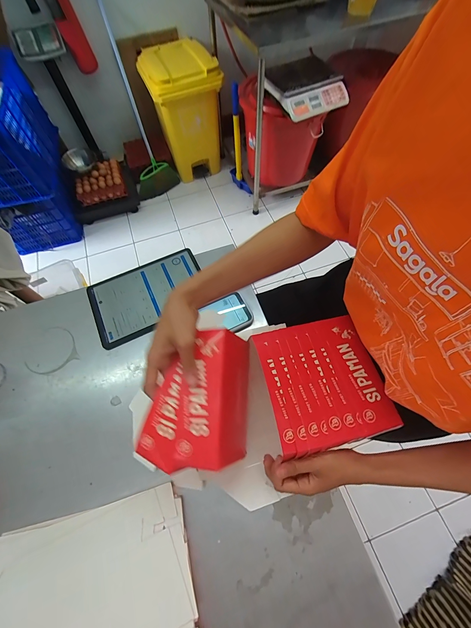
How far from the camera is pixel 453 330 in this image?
0.229 meters

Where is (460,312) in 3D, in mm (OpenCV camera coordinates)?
(182, -2, 222)

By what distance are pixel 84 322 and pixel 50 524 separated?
1.143ft

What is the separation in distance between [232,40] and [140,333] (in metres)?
1.965

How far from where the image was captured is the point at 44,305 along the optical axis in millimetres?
609

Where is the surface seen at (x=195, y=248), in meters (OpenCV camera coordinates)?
(-0.266, -0.431, 1.816)

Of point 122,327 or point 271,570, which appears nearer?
point 271,570

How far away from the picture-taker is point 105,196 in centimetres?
165.8

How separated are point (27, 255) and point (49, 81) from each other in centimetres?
95.4

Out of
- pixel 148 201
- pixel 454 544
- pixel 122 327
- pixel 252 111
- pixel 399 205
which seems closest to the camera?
pixel 399 205

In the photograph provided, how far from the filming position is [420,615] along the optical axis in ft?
3.065

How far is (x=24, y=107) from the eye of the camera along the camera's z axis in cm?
127.9

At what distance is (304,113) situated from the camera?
1.242 metres

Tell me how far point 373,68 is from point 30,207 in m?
1.897

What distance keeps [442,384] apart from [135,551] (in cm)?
46.3

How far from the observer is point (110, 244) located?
1.697 meters

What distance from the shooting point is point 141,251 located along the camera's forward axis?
1.702 metres

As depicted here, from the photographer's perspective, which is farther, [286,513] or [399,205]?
[286,513]

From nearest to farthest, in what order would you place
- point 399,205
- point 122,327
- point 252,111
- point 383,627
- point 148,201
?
1. point 399,205
2. point 383,627
3. point 122,327
4. point 252,111
5. point 148,201

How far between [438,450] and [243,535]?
30.6 centimetres

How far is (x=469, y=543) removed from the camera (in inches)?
40.23

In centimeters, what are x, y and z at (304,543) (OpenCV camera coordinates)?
(10.4, 34.9, 41.7)

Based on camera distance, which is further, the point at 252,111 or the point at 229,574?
the point at 252,111
